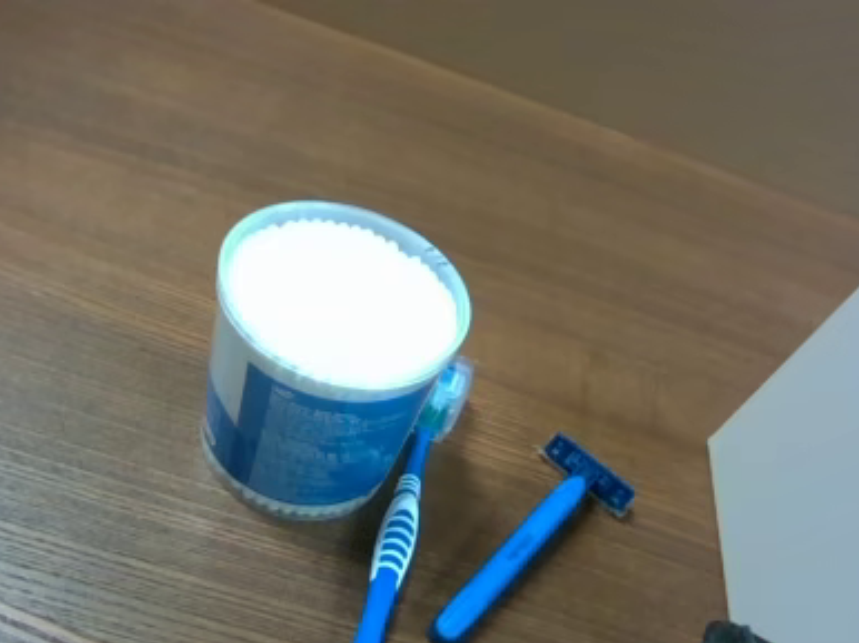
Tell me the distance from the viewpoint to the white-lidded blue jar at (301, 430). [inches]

The white-lidded blue jar at (301, 430) sits about 8.8 in away.

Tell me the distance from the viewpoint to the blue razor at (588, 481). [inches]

The blue razor at (588, 481) sits about 11.7 in away.

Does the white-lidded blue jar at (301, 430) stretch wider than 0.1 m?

No

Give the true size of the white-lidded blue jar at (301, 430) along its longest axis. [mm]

Around 109 mm, longest side.

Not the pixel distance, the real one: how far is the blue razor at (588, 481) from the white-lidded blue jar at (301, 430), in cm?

approx 13.7 cm

